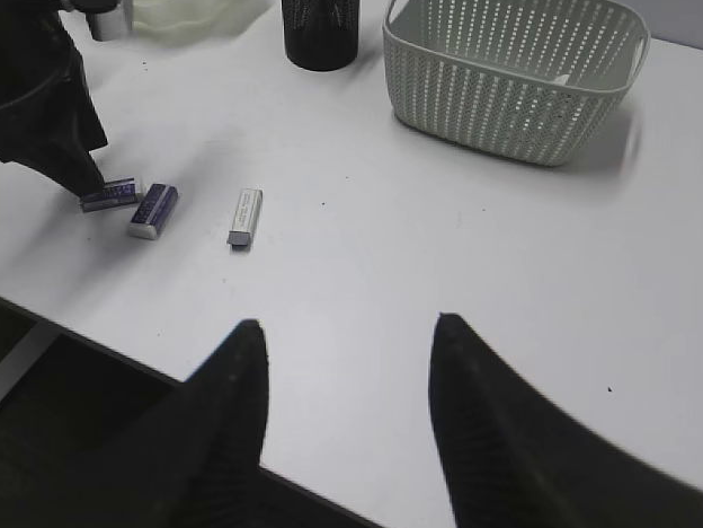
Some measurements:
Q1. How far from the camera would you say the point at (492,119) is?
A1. Roughly 44 centimeters.

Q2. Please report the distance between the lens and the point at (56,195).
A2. Roughly 44 centimeters.

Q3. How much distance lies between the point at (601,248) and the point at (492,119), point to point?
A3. Roughly 13 centimeters.

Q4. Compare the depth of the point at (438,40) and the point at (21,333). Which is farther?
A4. The point at (21,333).

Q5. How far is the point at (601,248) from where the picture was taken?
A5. Roughly 42 centimeters.

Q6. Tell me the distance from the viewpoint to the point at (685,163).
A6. Roughly 48 centimeters.

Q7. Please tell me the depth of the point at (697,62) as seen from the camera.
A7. Roughly 57 centimeters.

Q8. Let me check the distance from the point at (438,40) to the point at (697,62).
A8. Roughly 27 centimeters.

